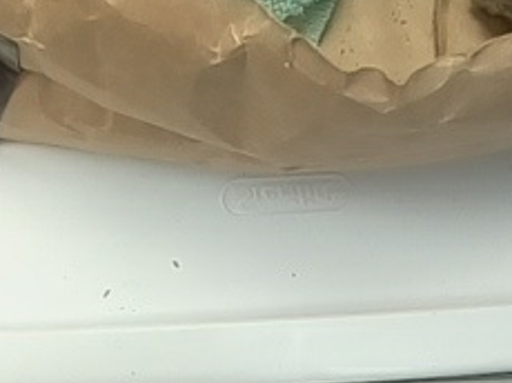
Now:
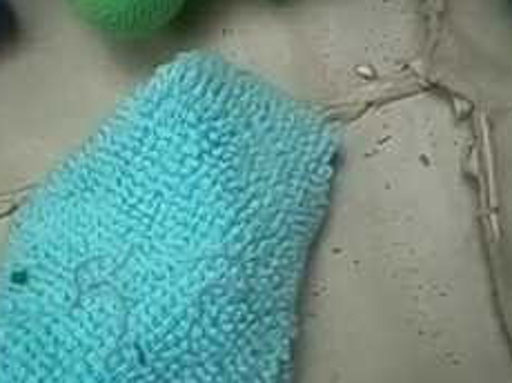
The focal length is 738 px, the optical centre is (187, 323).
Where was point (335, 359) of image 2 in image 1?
[353, 17]
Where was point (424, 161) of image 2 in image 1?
out of view
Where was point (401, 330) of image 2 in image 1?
[388, 13]
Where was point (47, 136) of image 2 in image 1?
out of view
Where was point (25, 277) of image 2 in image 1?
out of view
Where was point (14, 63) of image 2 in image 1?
out of view
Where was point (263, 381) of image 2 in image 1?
out of view
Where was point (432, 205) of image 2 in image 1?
out of view
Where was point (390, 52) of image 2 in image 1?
out of view
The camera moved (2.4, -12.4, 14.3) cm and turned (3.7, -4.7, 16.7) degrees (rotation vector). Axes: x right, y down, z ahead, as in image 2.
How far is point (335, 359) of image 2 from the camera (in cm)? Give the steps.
Match in image 1: (353, 17)
Lens distortion: too large to triangulate
Depth by eye: about 14.1 cm
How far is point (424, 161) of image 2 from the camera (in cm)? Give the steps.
Match in image 1: out of view, so can't triangulate
Depth by eye: about 14.0 cm
